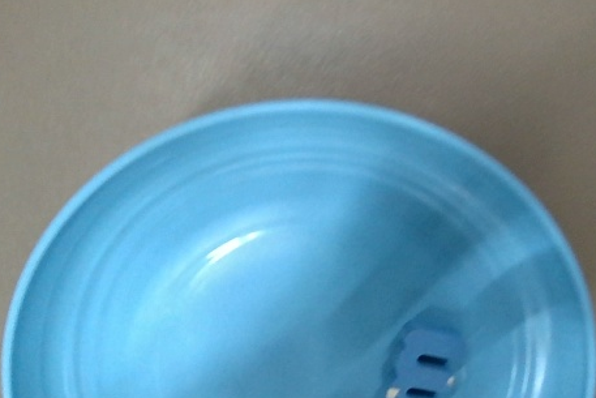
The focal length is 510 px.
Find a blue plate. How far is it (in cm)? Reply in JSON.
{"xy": [231, 285], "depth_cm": 17.8}
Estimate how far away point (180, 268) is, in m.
0.174
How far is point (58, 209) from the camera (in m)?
0.171
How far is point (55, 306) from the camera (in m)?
0.163
